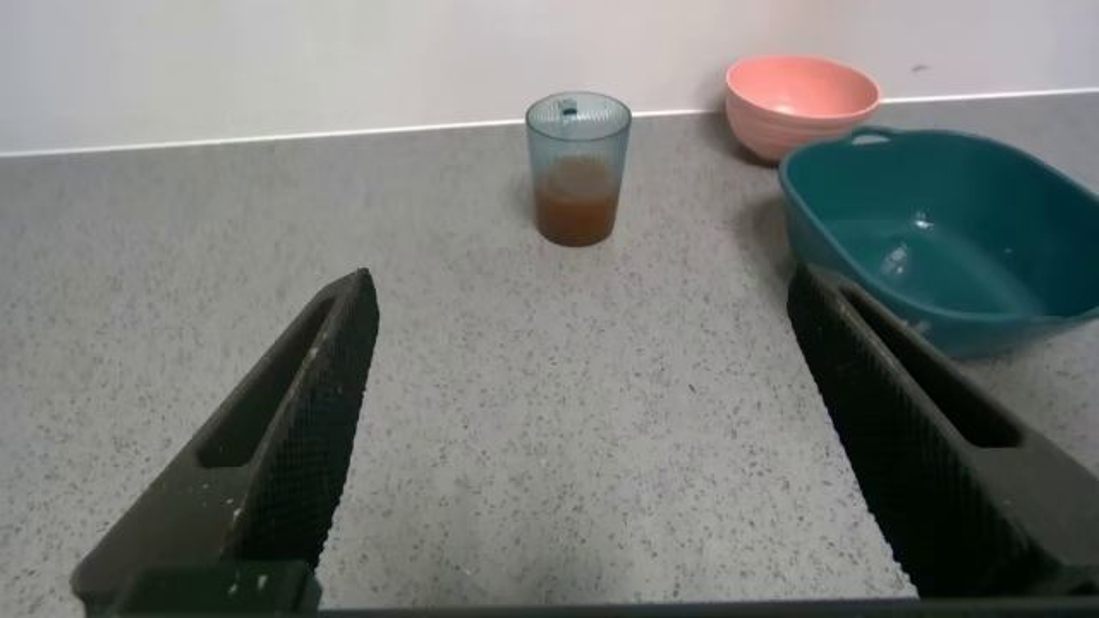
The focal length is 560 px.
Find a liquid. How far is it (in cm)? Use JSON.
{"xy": [577, 187], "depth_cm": 44.2}
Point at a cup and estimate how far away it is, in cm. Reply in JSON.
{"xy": [577, 121], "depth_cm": 48.1}
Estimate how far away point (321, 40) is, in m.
0.588
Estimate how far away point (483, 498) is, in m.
0.328
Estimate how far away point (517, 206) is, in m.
0.542
